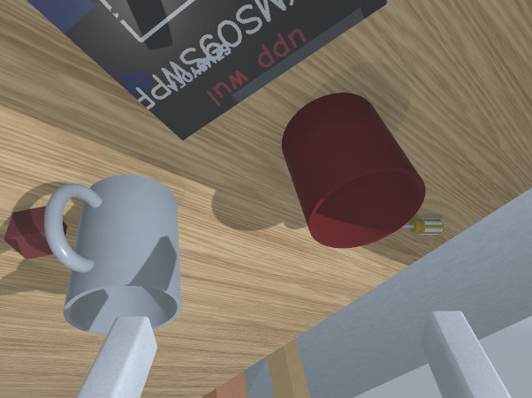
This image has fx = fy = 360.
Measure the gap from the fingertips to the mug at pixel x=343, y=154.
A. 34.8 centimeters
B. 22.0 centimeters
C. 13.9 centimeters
C
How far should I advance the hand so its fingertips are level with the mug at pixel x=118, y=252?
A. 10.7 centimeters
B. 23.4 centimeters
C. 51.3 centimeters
A
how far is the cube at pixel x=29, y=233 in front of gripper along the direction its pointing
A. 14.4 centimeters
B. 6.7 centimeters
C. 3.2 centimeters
A
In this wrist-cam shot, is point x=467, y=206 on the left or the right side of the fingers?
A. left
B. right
B
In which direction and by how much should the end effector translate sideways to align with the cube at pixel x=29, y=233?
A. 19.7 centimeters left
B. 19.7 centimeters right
A
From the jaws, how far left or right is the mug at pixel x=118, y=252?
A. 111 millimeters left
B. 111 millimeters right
A
